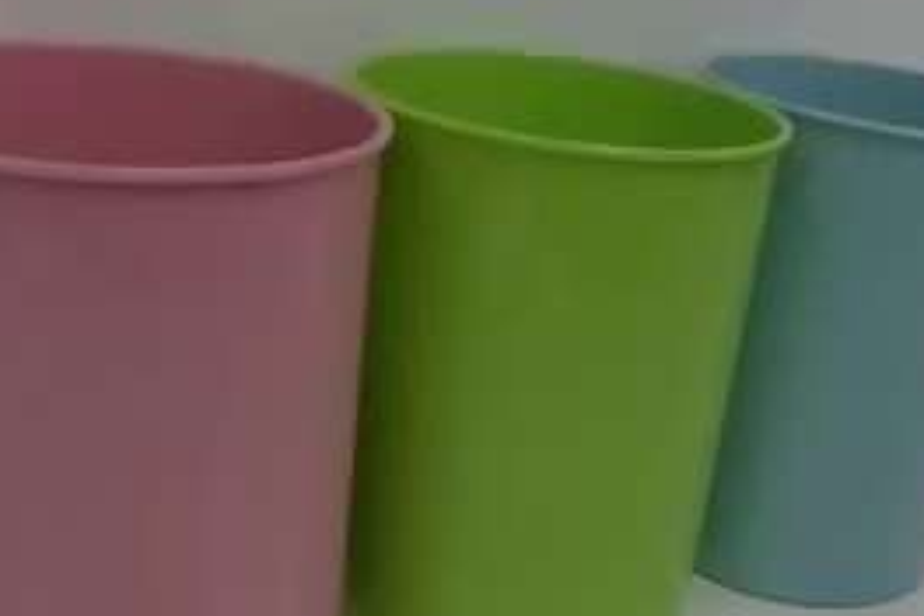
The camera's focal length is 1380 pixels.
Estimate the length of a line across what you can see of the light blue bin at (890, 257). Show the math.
True span ≈ 25.8 cm
Edges: (871, 602), (886, 66)
Span in the image = √((886 − 871)² + (602 − 66)²) = 536 px
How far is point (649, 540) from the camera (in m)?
0.528
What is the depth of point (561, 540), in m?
0.509
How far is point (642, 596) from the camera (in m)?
0.540
